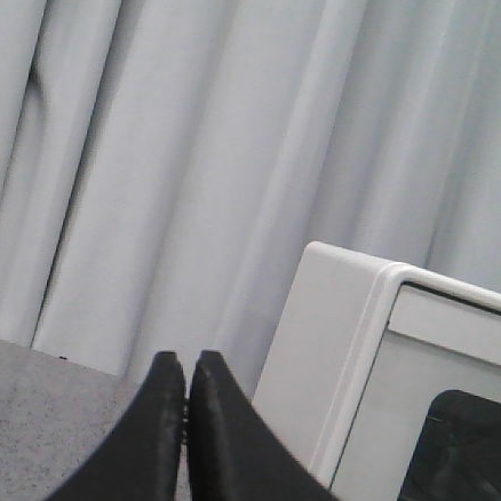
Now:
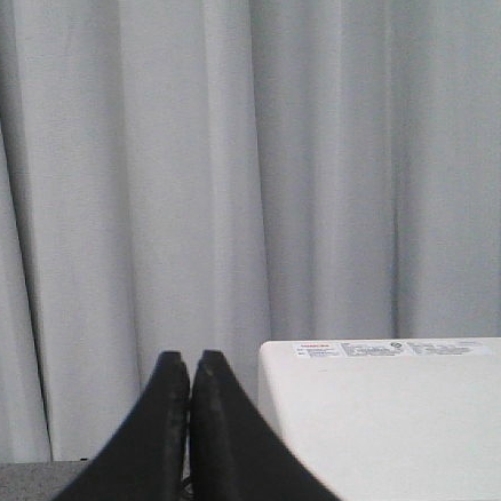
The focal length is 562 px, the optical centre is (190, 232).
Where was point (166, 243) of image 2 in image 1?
[219, 177]
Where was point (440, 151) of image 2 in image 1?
[497, 175]
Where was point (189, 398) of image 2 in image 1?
on the gripper
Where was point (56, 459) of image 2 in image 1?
[37, 347]
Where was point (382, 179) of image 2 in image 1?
[435, 188]
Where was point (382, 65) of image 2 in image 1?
[463, 88]
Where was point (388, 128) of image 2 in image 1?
[452, 146]
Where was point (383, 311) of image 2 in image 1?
hidden
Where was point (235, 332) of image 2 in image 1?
[258, 276]
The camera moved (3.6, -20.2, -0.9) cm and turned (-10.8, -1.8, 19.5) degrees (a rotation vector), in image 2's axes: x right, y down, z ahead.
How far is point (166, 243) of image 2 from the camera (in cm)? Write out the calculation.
In image 1: (219, 177)
Lens distortion: small
With the camera's turn undone = (219, 177) rotated by (10.8, 1.8, -19.5) degrees = (199, 59)
Disparity in y = 59 − 243 = -184 px
Pixels from centre = 59 − 232 = -173 px
Depth = (focal length × move down − pixels from centre × move ahead) / disparity = (562 × (-20.2) − (-173) × (-0.9)) / (-184) = (-11352.4 − 155.7) / (-184) = -11508.1 / (-184) = 62.5 cm
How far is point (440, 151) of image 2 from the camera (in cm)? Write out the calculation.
In image 1: (497, 175)
Lens distortion: small
With the camera's turn undone = (497, 175) rotated by (10.8, 1.8, -19.5) degrees = (480, -48)
Disparity in y = -48 − 151 = -199 px
Pixels from centre = -48 − 232 = -280 px
Depth = (focal length × move down − pixels from centre × move ahead) / disparity = (562 × (-20.2) − (-280) × (-0.9)) / (-199) = (-11352.4 − 252) / (-199) = -11604.4 / (-199) = 58.3 cm
